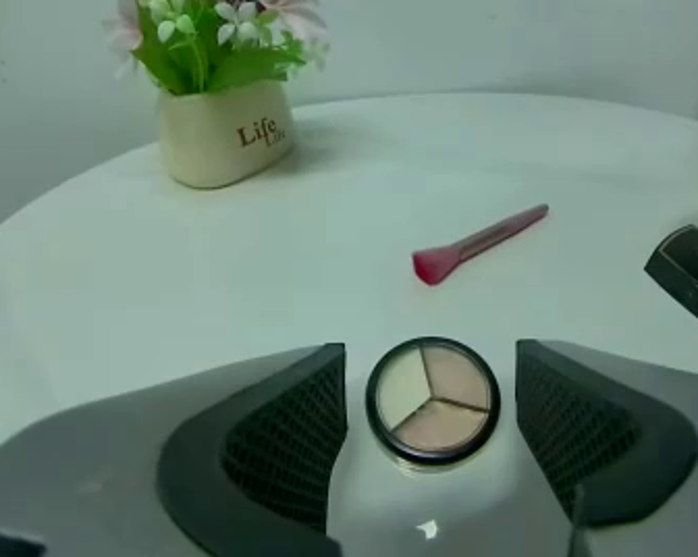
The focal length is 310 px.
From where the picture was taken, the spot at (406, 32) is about thirty-five centimetres away.
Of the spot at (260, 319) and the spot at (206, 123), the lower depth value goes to the spot at (260, 319).
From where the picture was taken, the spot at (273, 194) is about twenty-five centimetres away.
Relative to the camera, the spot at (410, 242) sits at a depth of nineteen centimetres.
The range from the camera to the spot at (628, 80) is forty-two centimetres.
